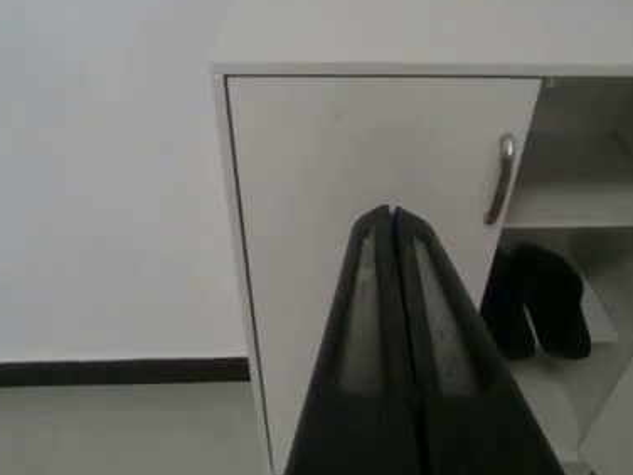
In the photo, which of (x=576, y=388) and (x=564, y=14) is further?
(x=576, y=388)

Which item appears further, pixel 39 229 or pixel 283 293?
pixel 39 229

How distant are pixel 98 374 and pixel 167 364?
14.6cm

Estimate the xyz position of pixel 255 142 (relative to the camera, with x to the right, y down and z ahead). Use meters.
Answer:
(-0.050, -0.078, 0.450)

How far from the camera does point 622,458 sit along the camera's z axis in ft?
2.683

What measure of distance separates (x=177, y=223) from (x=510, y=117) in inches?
23.58

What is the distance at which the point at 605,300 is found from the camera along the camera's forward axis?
84.3 cm

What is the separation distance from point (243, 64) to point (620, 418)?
76.2cm

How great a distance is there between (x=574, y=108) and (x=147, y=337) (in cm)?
87.2

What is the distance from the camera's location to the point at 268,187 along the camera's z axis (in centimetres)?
48.1

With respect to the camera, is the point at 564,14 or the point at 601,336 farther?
the point at 601,336

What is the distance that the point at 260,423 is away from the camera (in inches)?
28.87

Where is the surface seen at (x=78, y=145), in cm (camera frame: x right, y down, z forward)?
(-34.4, -13.3, 80.8)

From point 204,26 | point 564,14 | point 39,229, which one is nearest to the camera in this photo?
point 564,14

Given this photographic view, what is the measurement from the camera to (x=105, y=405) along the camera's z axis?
1.135m

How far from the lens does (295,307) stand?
0.590 metres

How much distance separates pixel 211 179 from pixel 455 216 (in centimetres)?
44.2

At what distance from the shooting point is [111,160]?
82.4cm

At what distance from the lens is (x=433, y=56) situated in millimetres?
432

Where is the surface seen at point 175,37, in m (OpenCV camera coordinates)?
(-0.178, -0.254, 0.708)

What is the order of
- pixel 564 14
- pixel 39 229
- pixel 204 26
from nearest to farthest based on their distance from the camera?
pixel 564 14, pixel 204 26, pixel 39 229

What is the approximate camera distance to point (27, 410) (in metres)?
1.128

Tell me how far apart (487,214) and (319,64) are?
0.226 meters
